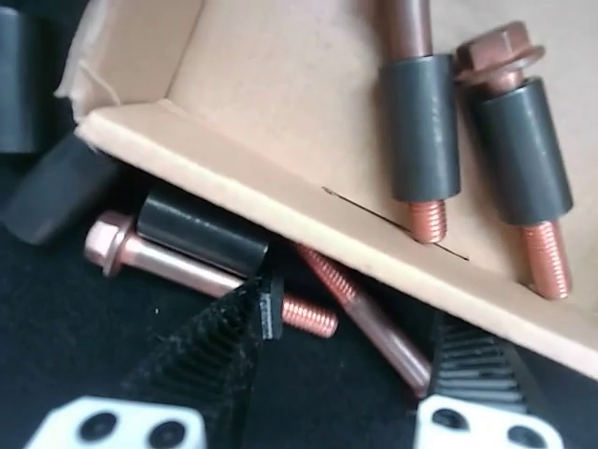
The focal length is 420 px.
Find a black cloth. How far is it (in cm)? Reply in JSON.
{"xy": [56, 327], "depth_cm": 13.5}
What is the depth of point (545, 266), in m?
0.127
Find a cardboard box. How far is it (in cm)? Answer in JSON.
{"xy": [281, 210], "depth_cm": 9.1}
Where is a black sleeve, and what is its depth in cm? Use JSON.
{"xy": [201, 229], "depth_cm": 12.1}
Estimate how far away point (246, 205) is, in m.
0.090
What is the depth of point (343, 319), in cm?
13.6
